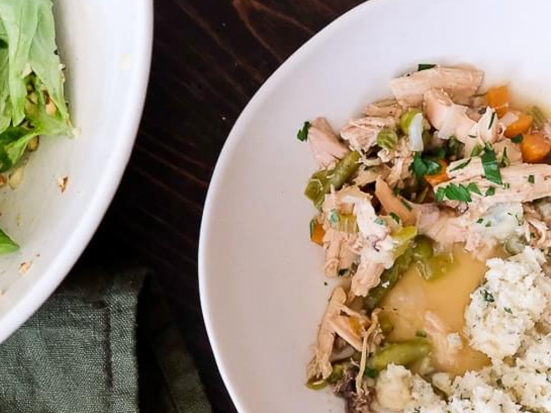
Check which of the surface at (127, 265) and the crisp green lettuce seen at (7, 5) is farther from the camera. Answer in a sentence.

Checking the surface at (127, 265) against the crisp green lettuce seen at (7, 5), the farther from the camera turns out to be the surface at (127, 265).

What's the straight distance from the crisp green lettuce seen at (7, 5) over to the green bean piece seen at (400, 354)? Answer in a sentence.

A straight line from the crisp green lettuce seen at (7, 5) to the green bean piece seen at (400, 354) would be 8.4 inches long.

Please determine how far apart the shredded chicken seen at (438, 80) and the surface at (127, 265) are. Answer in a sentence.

As the crow flies, the shredded chicken seen at (438, 80) to the surface at (127, 265) is 5.9 inches.

